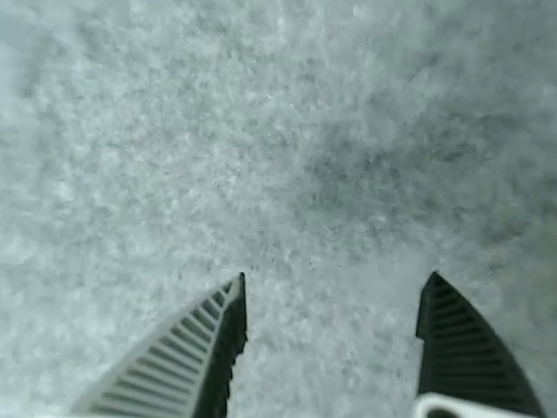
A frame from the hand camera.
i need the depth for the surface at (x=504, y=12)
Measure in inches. 5.4 inches
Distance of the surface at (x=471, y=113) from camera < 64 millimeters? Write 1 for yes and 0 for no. 0
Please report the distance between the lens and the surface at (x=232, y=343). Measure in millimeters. 109 millimeters
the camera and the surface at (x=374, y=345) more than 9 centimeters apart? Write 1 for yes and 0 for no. 1
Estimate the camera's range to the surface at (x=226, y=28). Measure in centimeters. 14.7 centimeters
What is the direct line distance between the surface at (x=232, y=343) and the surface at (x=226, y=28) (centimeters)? 10.0 centimeters
